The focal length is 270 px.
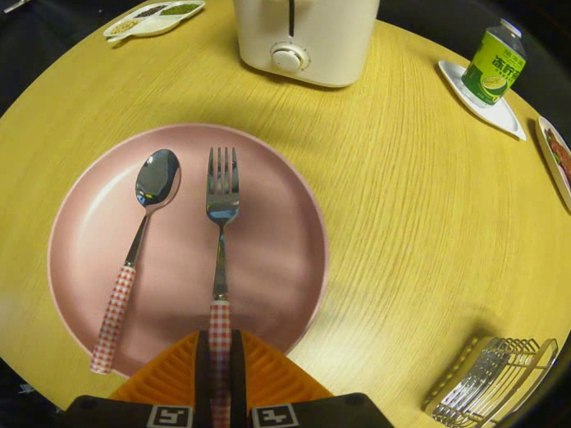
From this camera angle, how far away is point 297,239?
0.185 meters

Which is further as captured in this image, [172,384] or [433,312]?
[433,312]

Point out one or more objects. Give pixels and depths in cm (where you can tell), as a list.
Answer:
- empty wire cutlery holder (492,384)
- spoon (157,179): 18.5 cm
- pink plate (283,253): 18.3 cm

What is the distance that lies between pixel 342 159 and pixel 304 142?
3.6 centimetres

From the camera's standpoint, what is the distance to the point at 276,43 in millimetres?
201

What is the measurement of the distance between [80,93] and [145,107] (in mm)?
136

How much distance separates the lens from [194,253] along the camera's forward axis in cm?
18.0

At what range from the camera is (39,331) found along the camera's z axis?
14.0cm

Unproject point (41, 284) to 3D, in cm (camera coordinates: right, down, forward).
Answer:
(-21.2, 7.1, 15.7)

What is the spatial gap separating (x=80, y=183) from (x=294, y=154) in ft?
0.588

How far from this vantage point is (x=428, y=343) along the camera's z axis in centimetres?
17.1

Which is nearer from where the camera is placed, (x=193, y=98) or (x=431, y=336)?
(x=431, y=336)

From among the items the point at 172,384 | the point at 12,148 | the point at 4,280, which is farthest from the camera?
the point at 12,148

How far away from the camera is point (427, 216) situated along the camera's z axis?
210 mm

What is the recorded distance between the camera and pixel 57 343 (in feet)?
0.462

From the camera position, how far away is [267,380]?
8.6 cm

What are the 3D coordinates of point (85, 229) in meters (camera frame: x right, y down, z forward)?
(-0.158, 0.013, 0.172)

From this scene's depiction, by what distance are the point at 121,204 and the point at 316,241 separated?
0.152 m
